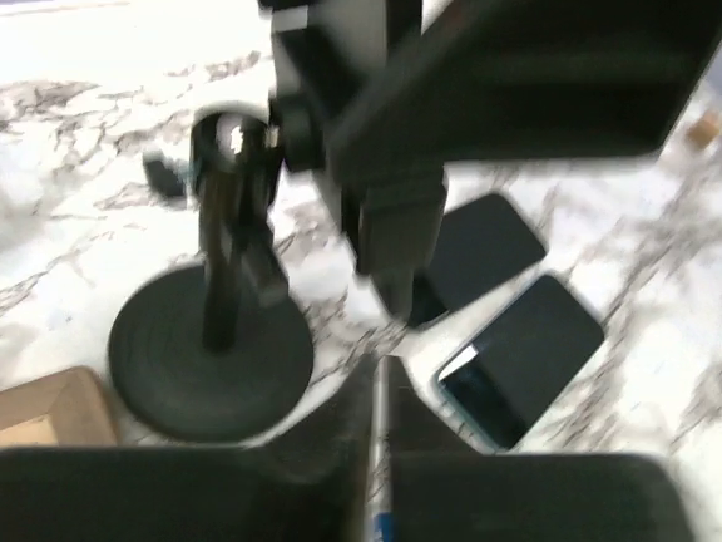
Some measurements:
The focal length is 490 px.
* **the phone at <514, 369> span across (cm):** 7
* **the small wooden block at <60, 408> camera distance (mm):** 232
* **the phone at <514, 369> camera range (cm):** 35
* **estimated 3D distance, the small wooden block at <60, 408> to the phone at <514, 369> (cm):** 27
